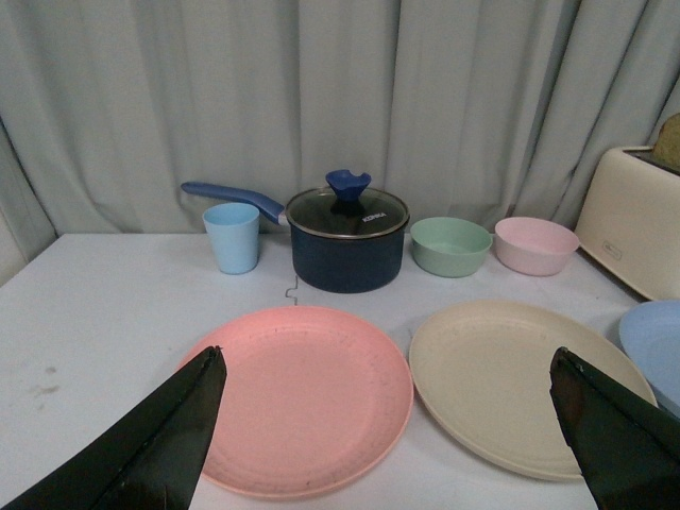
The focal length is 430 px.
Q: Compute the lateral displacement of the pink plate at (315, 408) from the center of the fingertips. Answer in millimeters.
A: Left by 33 millimeters.
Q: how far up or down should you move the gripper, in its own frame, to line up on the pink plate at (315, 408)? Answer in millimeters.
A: Down by 254 millimeters.
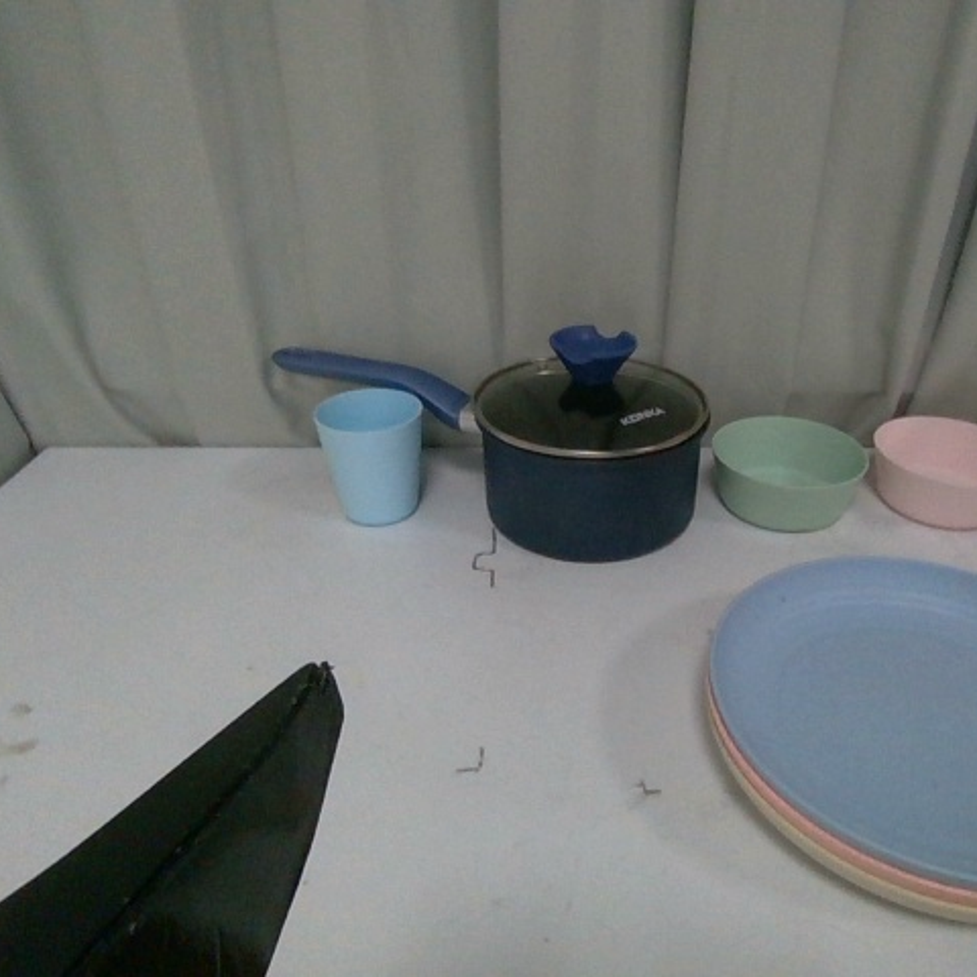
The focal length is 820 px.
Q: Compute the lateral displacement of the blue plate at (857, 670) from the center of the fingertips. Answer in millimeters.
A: Right by 149 millimeters.
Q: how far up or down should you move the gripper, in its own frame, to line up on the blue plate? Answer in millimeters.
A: Down by 244 millimeters.
